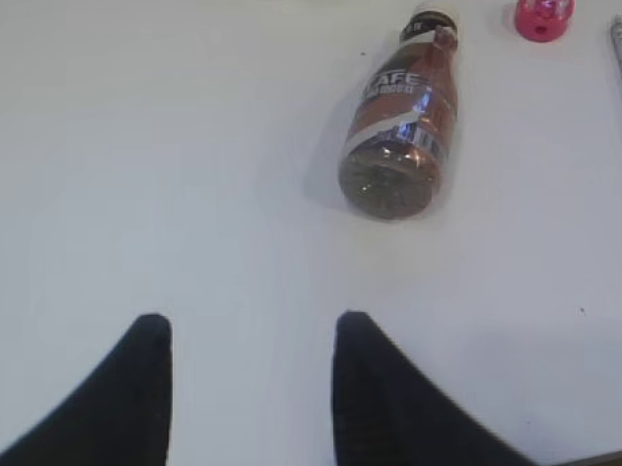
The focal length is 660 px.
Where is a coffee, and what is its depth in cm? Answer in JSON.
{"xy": [401, 127], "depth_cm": 36.3}
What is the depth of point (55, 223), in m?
0.417
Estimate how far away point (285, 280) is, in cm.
38.1
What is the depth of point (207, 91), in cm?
47.9
